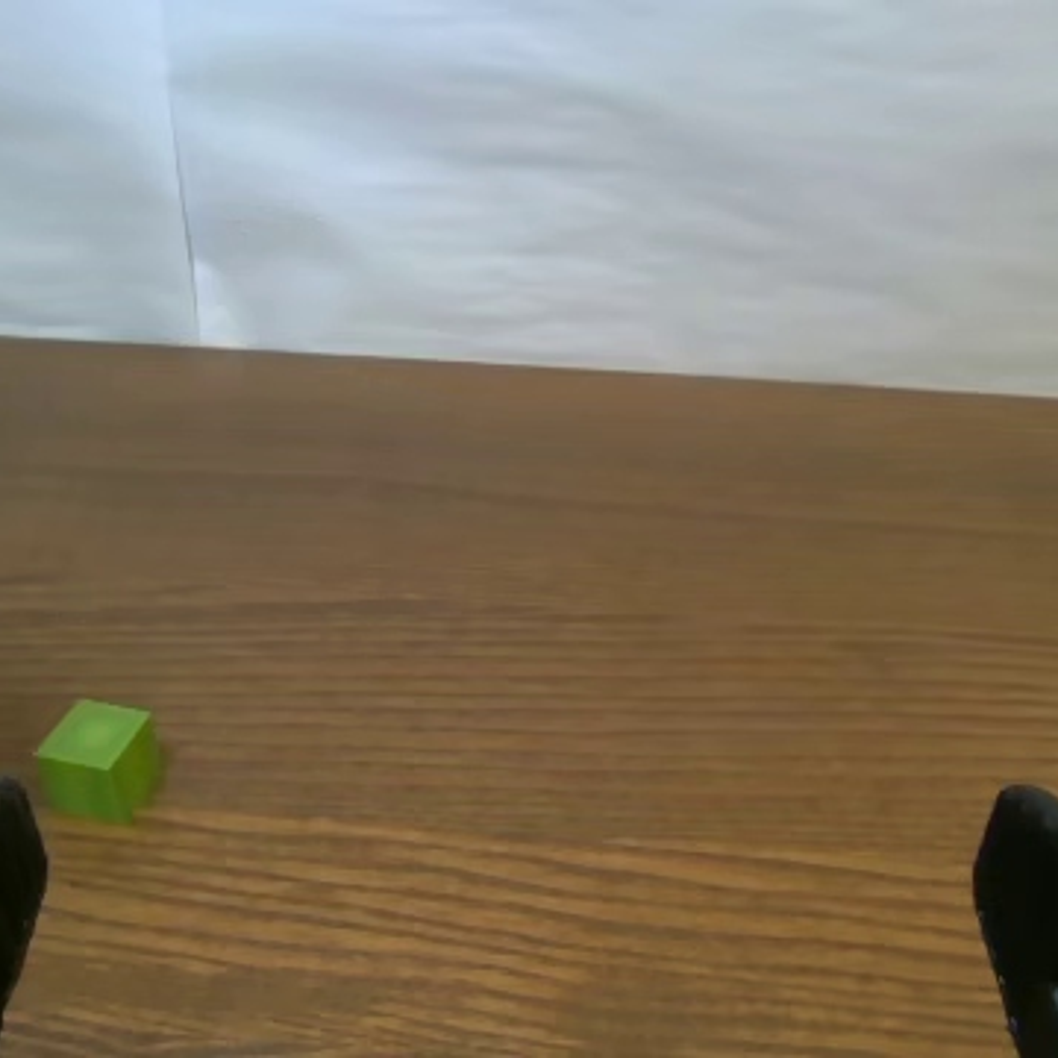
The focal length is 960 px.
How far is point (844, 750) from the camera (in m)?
0.352
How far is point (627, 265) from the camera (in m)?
0.594
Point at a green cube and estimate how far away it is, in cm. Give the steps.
Location: (101, 759)
Endpoints: (40, 748), (158, 772)
Size in the image = √((158 − 40)² + (772 − 748)²) = 120 px
Real size ≈ 3.7 cm
Distance = focal length × real size ÷ size in the image = 960 × 3.7 ÷ 120 = 29.6 cm
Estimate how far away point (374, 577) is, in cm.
42.9
